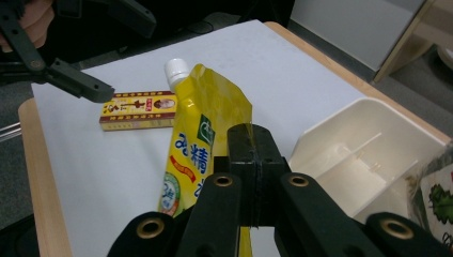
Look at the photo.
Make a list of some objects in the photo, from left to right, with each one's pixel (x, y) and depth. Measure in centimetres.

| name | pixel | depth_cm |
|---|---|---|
| yellow brown box | [131, 110] | 34.8 |
| white plastic bin | [361, 155] | 32.2 |

